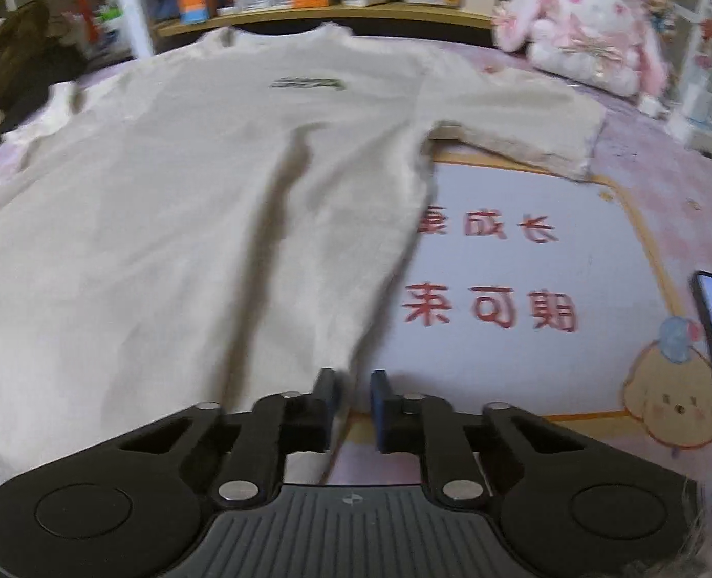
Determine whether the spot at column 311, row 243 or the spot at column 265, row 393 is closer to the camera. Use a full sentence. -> Measured from the camera, the closer of the spot at column 311, row 243 and the spot at column 265, row 393 is the spot at column 265, row 393.
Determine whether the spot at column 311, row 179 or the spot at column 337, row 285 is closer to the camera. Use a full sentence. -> Measured from the camera, the closer of the spot at column 311, row 179 and the spot at column 337, row 285 is the spot at column 337, row 285.
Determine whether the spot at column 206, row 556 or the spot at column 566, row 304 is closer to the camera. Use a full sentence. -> Measured from the camera, the closer of the spot at column 206, row 556 and the spot at column 566, row 304 is the spot at column 206, row 556.
